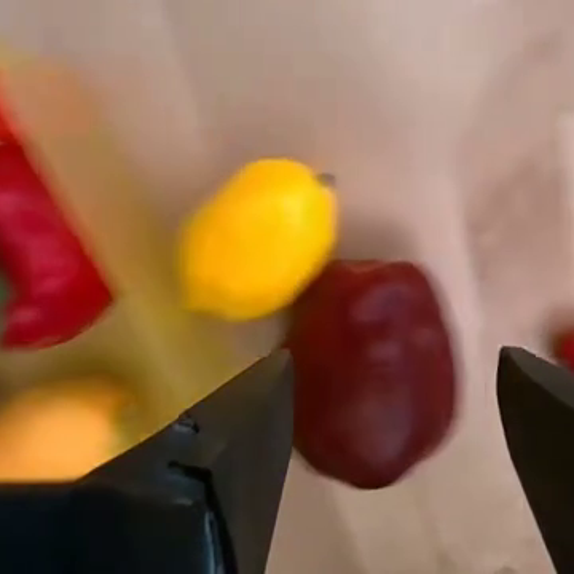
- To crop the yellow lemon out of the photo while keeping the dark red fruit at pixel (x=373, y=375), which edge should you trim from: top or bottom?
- top
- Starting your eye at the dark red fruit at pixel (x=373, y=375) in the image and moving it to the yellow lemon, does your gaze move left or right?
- left
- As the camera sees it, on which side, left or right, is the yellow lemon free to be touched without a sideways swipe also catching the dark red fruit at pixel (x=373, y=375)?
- left
